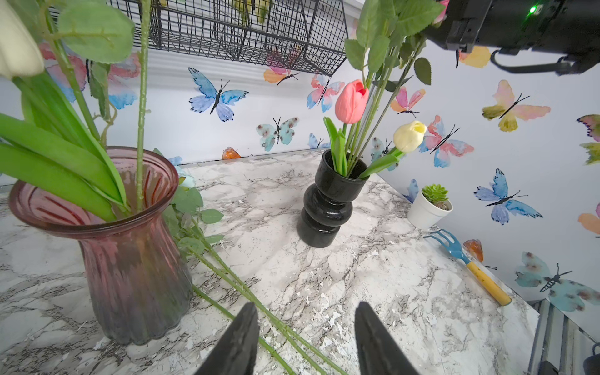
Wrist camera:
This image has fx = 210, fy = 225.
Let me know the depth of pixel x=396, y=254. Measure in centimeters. 51.0
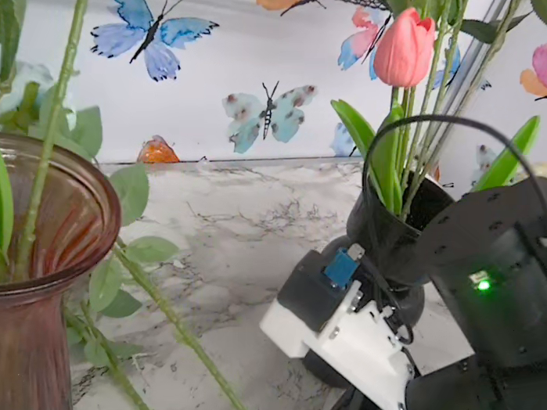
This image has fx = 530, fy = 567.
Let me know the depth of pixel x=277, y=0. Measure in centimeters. 63.5
